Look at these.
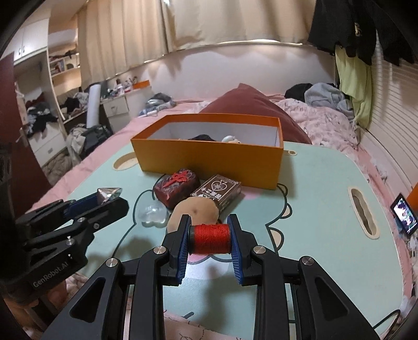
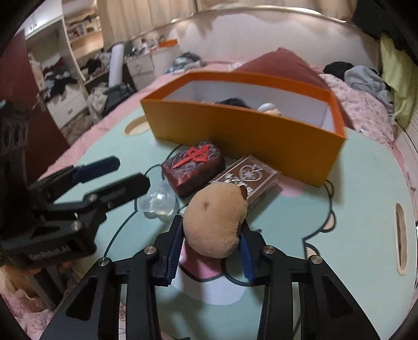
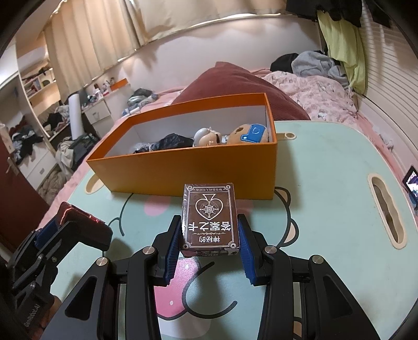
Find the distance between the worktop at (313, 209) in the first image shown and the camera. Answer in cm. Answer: 17.8
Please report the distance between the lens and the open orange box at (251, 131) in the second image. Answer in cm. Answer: 13.9
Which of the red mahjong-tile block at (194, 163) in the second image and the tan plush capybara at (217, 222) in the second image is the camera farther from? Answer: red mahjong-tile block
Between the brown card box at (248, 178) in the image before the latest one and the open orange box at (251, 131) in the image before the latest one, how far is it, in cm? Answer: 4.3
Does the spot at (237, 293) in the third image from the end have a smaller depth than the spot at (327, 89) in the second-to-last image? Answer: Yes.
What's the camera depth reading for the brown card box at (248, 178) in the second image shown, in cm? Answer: 13.9
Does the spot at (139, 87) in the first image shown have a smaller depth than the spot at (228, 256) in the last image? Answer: No.
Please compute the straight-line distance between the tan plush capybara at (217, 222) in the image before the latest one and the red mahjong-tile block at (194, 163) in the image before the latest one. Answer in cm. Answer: 7.2
